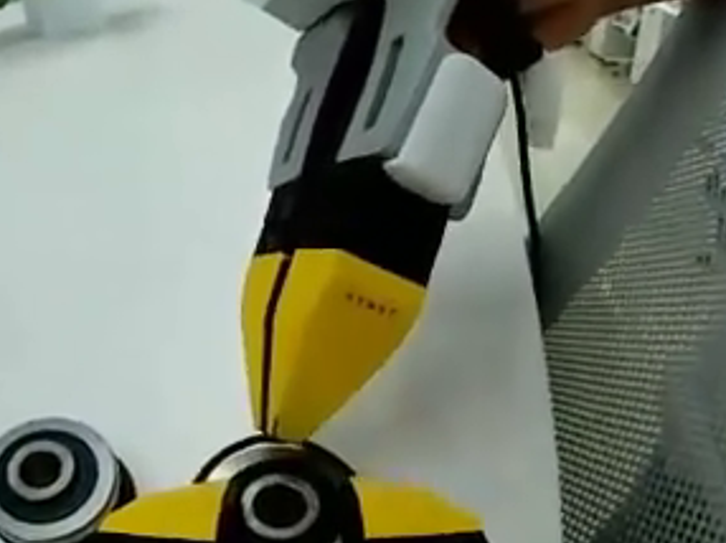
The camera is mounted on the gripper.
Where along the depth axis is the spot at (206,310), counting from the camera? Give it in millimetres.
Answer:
209
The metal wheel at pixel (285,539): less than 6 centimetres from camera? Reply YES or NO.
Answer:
NO
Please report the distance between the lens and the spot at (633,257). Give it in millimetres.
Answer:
208
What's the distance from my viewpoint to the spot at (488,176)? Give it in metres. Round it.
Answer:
0.34
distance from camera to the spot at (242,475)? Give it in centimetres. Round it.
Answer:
13
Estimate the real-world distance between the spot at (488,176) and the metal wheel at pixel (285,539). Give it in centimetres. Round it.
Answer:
27
